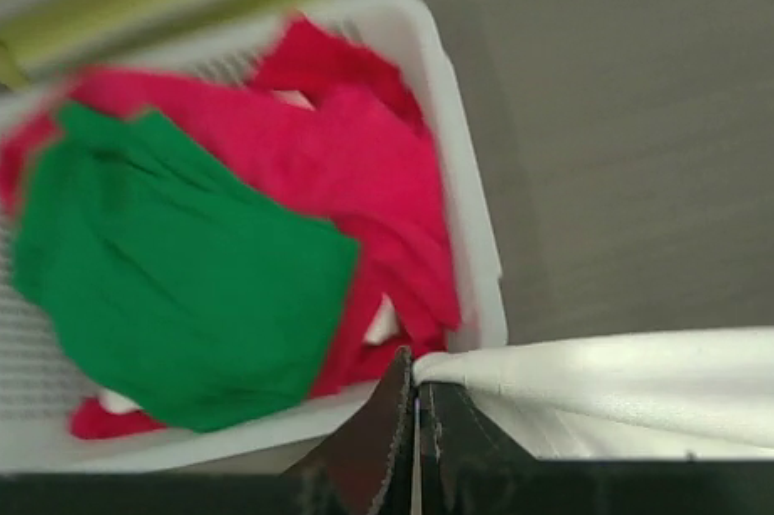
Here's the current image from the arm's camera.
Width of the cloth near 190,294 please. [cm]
Something like 22.4 cm.
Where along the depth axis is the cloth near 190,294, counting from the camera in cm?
40.2 cm, roughly.
